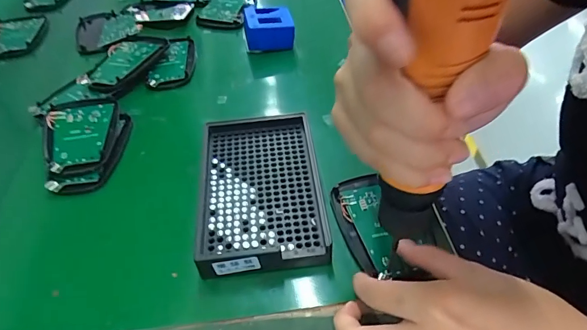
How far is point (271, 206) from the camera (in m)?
0.305
